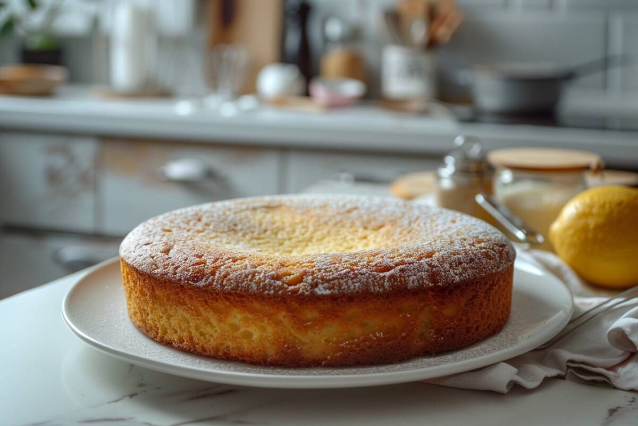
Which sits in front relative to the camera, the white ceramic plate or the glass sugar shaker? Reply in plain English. The white ceramic plate, I think.
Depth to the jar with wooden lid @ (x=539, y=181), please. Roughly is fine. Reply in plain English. Close to 93 cm.
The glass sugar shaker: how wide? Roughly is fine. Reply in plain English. Approximately 5 cm.
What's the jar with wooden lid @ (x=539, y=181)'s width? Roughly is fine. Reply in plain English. Something like 9 cm.
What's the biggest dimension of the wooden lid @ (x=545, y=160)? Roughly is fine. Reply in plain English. 10 cm or so.
